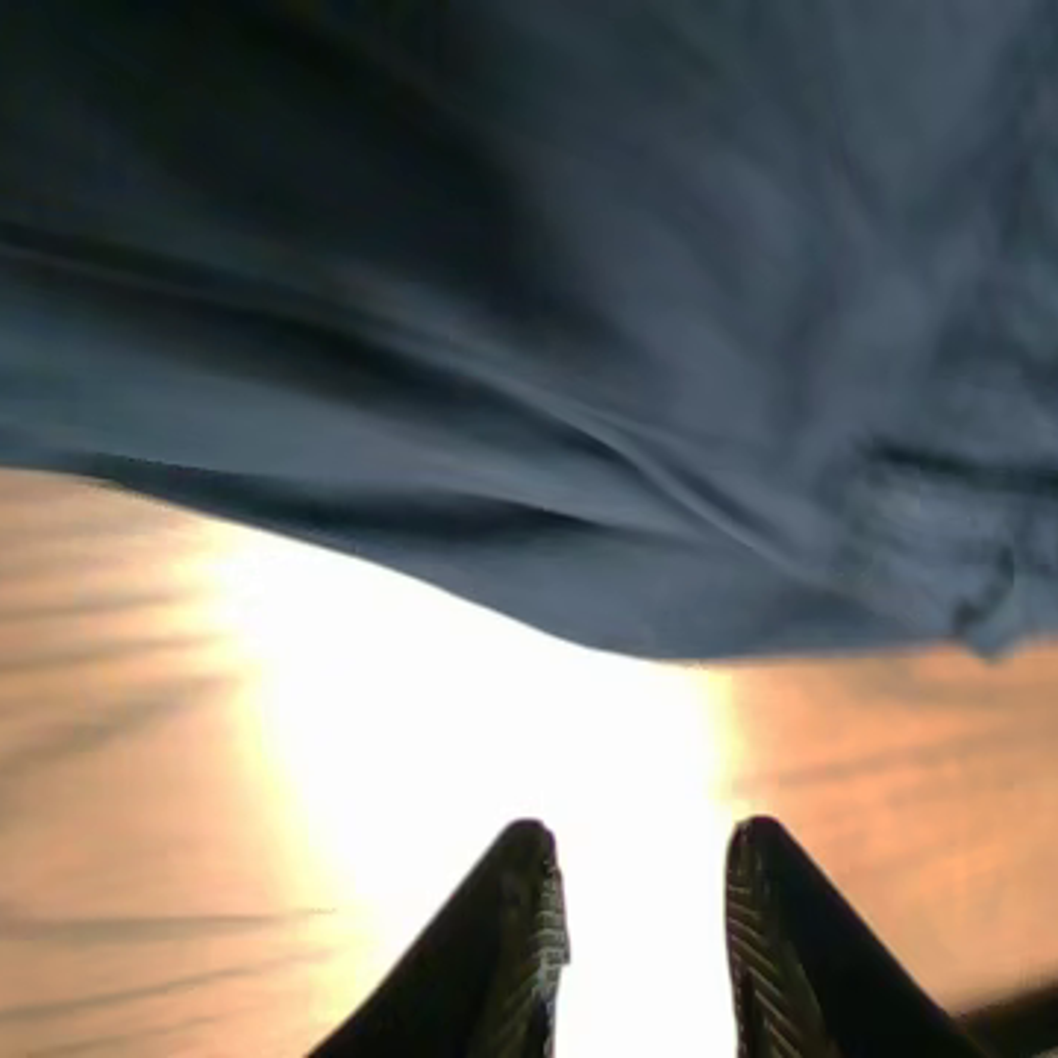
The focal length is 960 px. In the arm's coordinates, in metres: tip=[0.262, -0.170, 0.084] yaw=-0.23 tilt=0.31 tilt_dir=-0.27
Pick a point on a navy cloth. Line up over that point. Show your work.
Navy cloth: at (680, 312)
Where the gripper would land: (483, 485)
Error right in the picture ≈ 0.037 m
Error up in the picture ≈ 0.030 m
Picture right, in the arm's axes = (cos(yaw), sin(yaw)) = (cos(-0.23), sin(-0.23)) = (0.974, -0.228)
Picture up, in the arm's axes = (-sin(yaw), cos(yaw)) = (0.228, 0.974)
Move = error right × picture right + error up × picture up = 0.037 × (0.974, -0.228) + 0.030 × (0.228, 0.974) = (0.043, 0.021) m
New position = tip + move = (0.262, -0.170) + (0.043, 0.021) = (0.305, -0.149) m
Distance to move = √(0.043² + 0.021²) = 0.048 m
Lined up before the move (within 0.02 m)? 0.048 ≥ 0.02, so no
